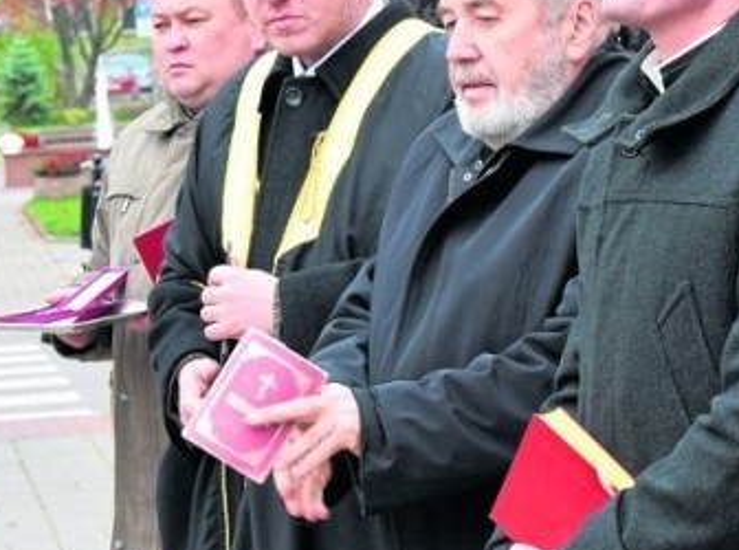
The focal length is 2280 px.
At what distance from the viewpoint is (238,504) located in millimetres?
4452

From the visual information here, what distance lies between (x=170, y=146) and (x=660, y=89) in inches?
98.1

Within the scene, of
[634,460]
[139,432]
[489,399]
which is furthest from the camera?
[139,432]

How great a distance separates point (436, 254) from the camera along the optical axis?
3610 millimetres

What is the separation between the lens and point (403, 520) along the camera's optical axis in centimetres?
358

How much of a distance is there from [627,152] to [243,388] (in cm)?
85

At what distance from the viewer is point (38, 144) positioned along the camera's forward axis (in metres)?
40.3

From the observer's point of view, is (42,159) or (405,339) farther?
(42,159)

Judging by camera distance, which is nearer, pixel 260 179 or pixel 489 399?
pixel 489 399

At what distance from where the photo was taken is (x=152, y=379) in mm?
5285

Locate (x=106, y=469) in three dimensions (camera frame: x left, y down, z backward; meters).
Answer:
(1.28, 0.95, -11.17)

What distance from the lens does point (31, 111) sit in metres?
48.4

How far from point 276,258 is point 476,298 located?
97 cm

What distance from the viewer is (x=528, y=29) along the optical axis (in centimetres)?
359

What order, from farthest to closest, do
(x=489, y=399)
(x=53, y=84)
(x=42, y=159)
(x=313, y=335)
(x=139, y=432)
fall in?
1. (x=53, y=84)
2. (x=42, y=159)
3. (x=139, y=432)
4. (x=313, y=335)
5. (x=489, y=399)

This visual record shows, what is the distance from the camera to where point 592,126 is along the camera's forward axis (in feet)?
9.75

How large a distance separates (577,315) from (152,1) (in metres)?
2.09

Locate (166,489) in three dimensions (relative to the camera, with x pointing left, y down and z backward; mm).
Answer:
(424, 447, -4773)

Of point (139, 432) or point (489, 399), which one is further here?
point (139, 432)

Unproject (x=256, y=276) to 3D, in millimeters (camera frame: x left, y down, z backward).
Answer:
(210, 2, -4229)

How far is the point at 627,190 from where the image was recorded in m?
2.81

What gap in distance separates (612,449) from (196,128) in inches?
91.8

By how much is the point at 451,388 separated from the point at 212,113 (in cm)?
149
